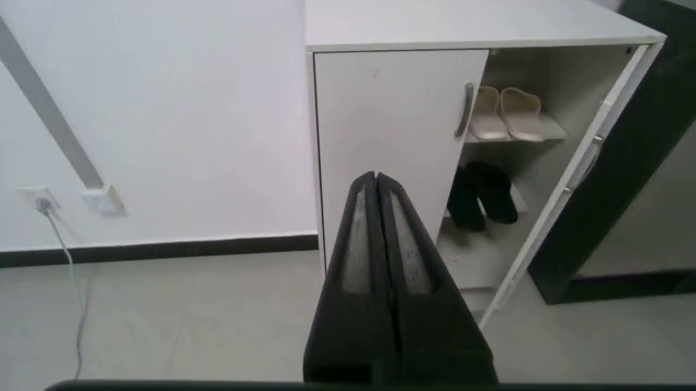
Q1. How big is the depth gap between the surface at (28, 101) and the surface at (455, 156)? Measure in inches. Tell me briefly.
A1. Depth-wise, the surface at (28, 101) exceeds the surface at (455, 156) by 5.2 inches.

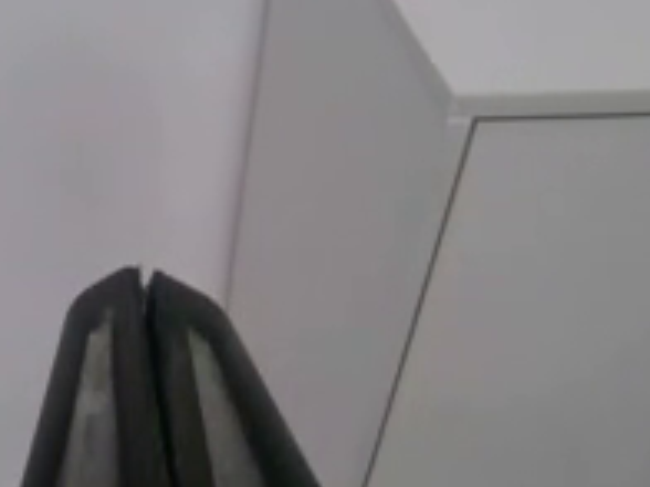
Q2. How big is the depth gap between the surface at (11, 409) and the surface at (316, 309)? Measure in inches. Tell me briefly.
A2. Depth-wise, the surface at (11, 409) exceeds the surface at (316, 309) by 9.3 inches.

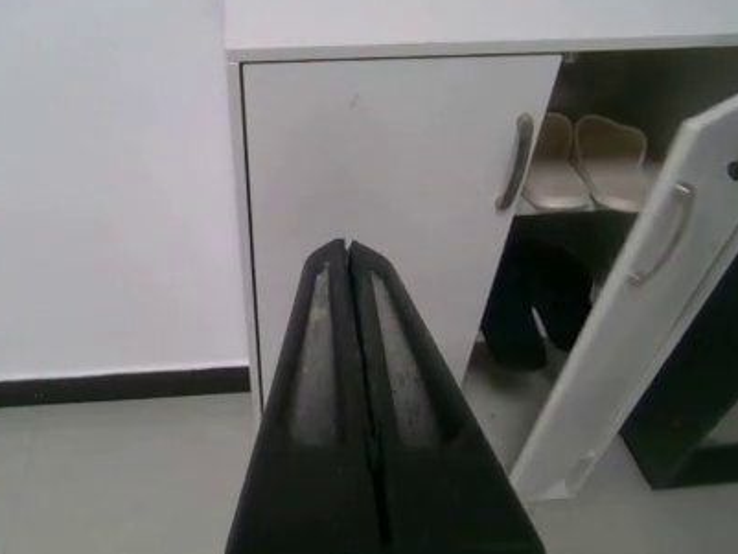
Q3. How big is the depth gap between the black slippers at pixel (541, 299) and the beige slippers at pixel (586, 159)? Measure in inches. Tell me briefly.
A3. Depth-wise, the black slippers at pixel (541, 299) exceeds the beige slippers at pixel (586, 159) by 4.9 inches.

